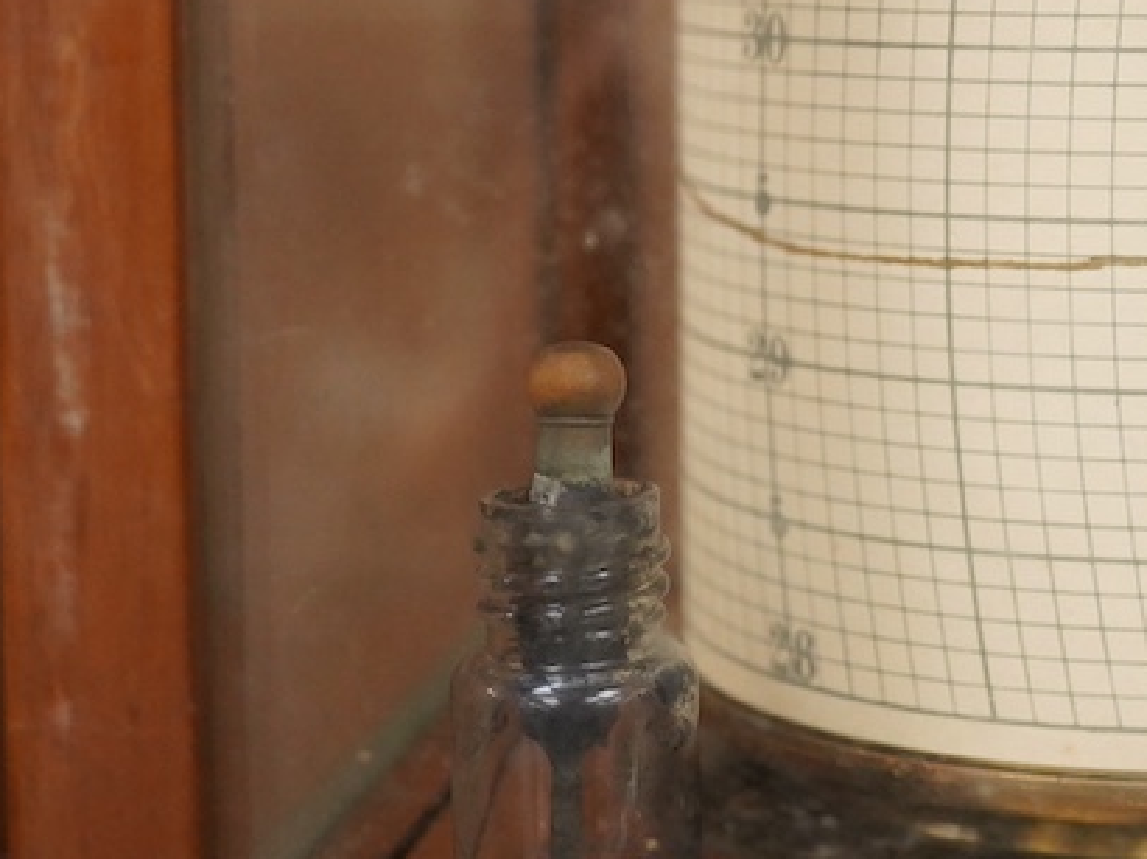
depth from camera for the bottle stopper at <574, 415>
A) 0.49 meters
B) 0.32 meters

B

